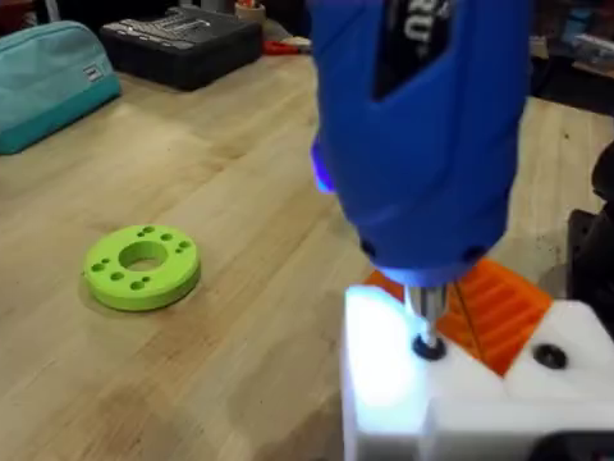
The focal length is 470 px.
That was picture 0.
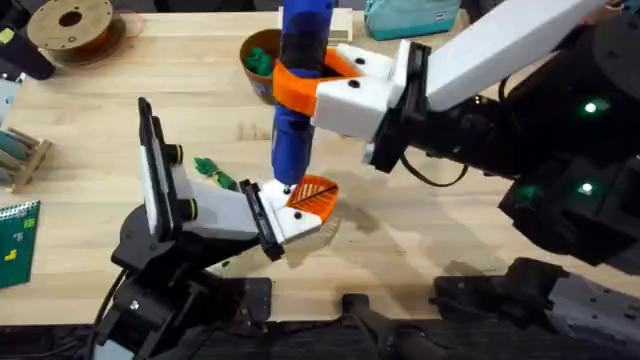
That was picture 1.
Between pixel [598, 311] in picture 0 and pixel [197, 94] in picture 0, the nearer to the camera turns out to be pixel [598, 311] in picture 0.
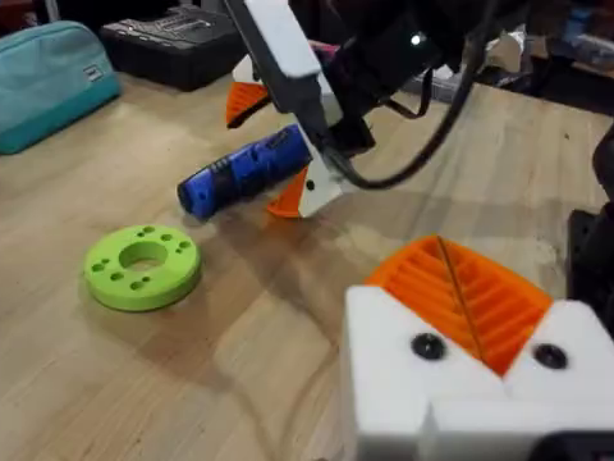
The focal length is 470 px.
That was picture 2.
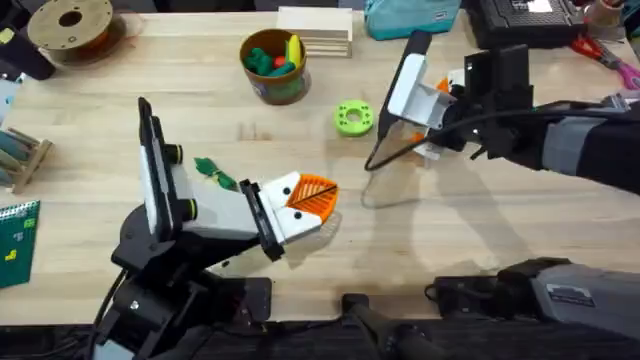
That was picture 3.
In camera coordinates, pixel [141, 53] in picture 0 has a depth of 701 mm.
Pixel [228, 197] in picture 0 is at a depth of 499 mm.
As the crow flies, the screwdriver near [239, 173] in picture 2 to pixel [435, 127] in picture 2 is 359 mm.
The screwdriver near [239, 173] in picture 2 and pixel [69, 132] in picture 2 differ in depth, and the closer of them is the screwdriver near [239, 173] in picture 2.
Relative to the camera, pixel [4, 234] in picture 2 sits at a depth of 422 mm.
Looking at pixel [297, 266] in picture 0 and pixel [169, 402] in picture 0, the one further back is pixel [297, 266] in picture 0.
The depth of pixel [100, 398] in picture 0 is 305 mm.
